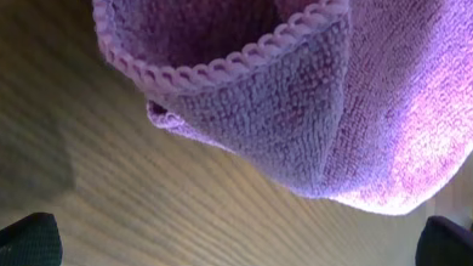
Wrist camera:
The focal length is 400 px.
lateral gap to the purple cloth at pixel (x=337, y=11):
right 0.02 metres
depth reading for the purple cloth at pixel (x=337, y=11):
0.06 metres
